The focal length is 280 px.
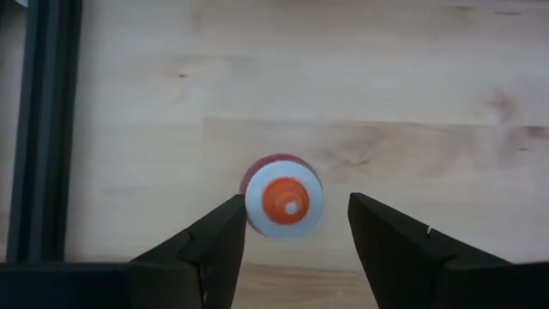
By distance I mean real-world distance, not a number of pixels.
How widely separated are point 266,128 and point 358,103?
68 mm

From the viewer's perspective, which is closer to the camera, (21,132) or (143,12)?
(21,132)

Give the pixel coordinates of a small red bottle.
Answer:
(285, 203)

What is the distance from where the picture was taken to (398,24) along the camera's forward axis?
20.2cm

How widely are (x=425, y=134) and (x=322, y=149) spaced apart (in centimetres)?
7.4

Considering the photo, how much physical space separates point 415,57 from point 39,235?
10.96 inches

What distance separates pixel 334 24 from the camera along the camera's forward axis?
201 millimetres

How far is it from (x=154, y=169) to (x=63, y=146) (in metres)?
0.061

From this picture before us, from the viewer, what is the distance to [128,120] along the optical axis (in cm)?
19.3

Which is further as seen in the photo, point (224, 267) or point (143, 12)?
point (143, 12)

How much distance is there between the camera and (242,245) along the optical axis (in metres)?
0.094

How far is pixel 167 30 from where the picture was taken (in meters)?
0.198

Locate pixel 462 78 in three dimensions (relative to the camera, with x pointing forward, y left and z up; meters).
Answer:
(0.200, -0.135, 0.057)

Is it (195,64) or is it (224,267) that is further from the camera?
(195,64)

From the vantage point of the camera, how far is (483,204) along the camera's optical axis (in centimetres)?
19.3

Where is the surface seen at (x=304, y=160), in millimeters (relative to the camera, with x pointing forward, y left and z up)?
(193, -20, -2)

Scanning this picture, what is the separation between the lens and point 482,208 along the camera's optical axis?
193 mm

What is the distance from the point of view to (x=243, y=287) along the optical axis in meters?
0.185
